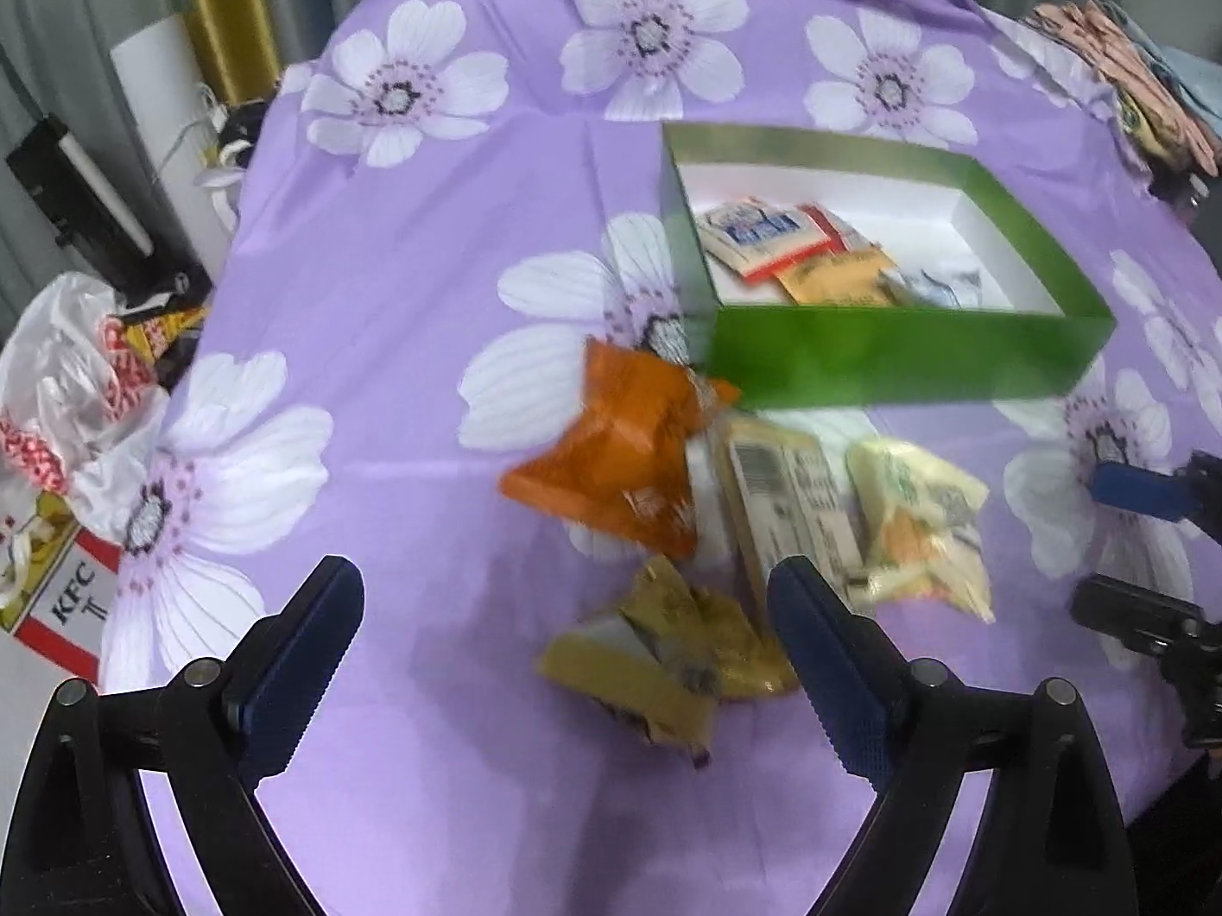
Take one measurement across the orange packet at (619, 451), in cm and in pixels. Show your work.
True size ≈ 7.4 cm
Edge pixels: (593, 528), (653, 356)
Apparent size = sqrt((653 - 593)^2 + (528 - 356)^2) = 182 px
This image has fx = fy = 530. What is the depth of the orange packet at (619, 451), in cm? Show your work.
Distance = focal length * true size / apparent size = 530 * 7.4 / 182 = 21.5 cm
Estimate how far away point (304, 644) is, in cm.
7.8
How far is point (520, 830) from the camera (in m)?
0.14
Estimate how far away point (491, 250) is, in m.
0.34
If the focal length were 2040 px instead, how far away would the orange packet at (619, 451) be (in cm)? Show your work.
Distance = focal length * true size / apparent size = 2040 * 7.4 / 182 = 82.9 cm
